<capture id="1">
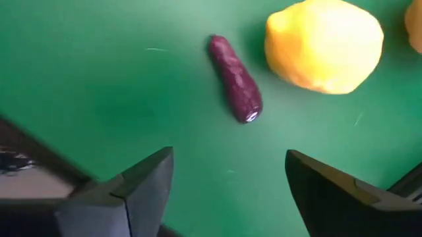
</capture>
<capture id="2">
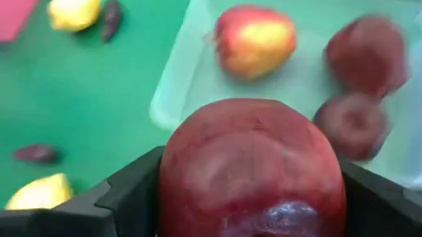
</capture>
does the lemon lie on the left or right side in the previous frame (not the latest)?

Right.

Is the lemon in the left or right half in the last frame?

Left.

